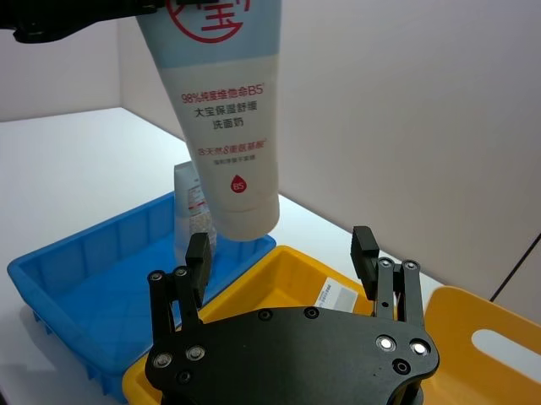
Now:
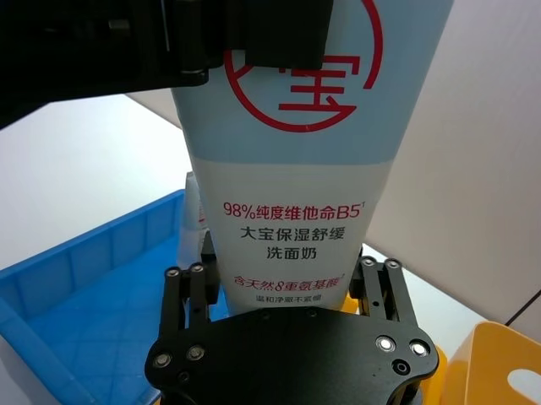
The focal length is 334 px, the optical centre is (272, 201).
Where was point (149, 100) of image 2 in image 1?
[155, 117]
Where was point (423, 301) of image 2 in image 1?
hidden
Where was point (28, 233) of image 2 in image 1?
[48, 232]
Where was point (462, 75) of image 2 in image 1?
[422, 73]
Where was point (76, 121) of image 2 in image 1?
[90, 138]
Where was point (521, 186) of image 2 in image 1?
[485, 170]
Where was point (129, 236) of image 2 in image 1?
[134, 230]
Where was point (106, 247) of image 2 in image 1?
[114, 239]
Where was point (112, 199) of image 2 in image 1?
[121, 203]
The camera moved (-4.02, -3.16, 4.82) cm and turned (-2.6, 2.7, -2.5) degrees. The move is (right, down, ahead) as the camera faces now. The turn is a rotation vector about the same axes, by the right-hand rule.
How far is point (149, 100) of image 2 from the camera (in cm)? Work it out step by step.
Match in image 1: (155, 117)
Lens distortion: small
Without the rotation = (155, 117) rotated by (2.6, -2.7, 2.5) degrees = (140, 93)
Shift in x = 140 - 149 = -9 px, too small to triangulate
Depth by eye ~ 78.9 cm
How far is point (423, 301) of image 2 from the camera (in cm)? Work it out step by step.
Match in image 1: hidden, so can't triangulate
Depth by eye ~ 47.5 cm
